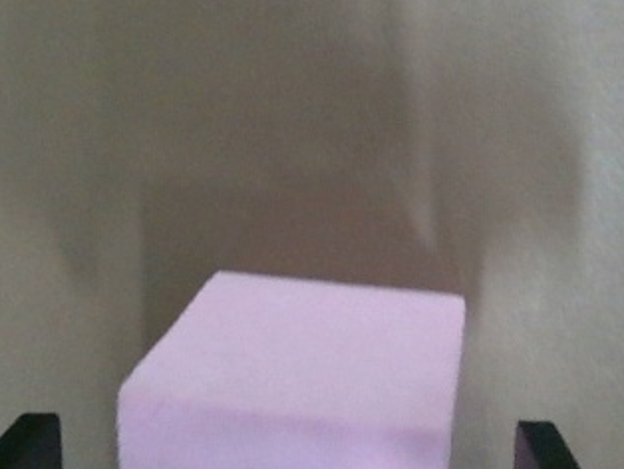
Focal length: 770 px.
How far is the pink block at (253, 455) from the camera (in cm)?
13.6
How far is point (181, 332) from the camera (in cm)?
15.7
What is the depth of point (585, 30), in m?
0.165
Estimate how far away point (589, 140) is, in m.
0.170
